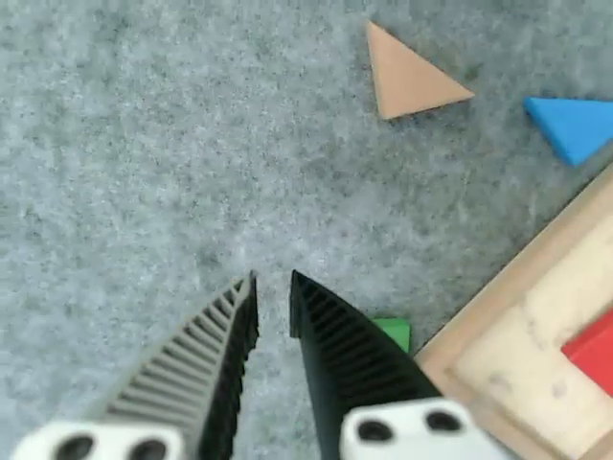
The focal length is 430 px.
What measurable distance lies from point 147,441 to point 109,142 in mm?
125

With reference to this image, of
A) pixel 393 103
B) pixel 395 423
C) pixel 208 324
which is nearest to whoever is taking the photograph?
pixel 395 423

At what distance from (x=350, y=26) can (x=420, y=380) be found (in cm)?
12.3

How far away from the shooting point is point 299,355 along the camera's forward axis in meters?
0.186

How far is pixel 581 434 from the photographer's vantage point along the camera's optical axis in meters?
0.193

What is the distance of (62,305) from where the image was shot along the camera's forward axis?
181 mm

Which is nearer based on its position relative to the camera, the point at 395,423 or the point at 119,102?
the point at 395,423

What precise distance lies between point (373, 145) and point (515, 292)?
76 millimetres

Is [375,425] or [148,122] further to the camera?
[148,122]

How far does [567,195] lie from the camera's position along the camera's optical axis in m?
0.170

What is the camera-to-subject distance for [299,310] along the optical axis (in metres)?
0.122

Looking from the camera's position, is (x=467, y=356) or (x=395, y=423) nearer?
(x=395, y=423)

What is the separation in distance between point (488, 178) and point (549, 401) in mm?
99

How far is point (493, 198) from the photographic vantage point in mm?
169

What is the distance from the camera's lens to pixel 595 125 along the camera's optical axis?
0.160 m

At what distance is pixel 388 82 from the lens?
6.16 inches

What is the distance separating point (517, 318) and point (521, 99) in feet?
0.268

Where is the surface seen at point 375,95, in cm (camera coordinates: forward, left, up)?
(16.1, -2.8, 4.9)

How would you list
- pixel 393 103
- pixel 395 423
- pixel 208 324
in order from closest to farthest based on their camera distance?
pixel 395 423, pixel 208 324, pixel 393 103

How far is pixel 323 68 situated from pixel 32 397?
18.7 cm

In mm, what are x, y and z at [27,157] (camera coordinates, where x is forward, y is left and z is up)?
(166, 103, 26)

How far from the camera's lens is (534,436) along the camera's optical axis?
0.193 meters

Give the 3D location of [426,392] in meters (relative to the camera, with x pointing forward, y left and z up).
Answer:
(0.083, -0.024, -0.031)
